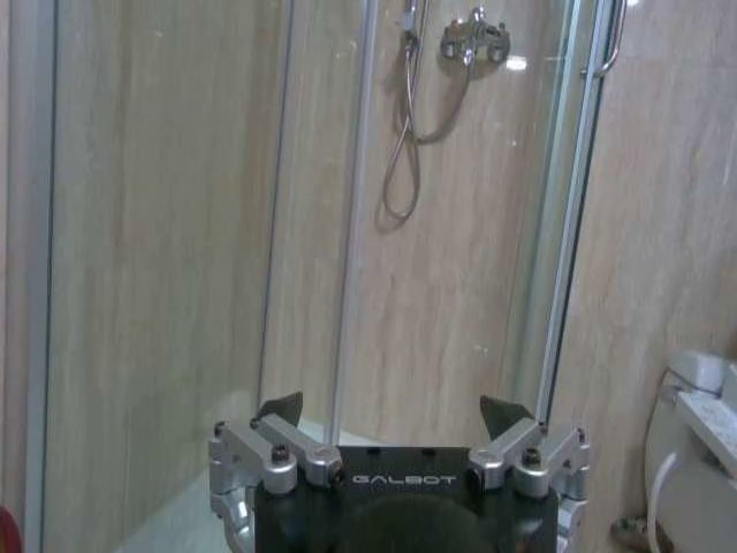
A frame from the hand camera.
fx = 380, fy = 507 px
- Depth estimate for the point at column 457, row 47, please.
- 46.1 inches.
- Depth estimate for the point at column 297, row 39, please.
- 48.9 inches.
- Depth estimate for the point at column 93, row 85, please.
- 22.9 inches.
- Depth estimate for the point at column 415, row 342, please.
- 49.4 inches.
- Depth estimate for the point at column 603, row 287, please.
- 45.1 inches.
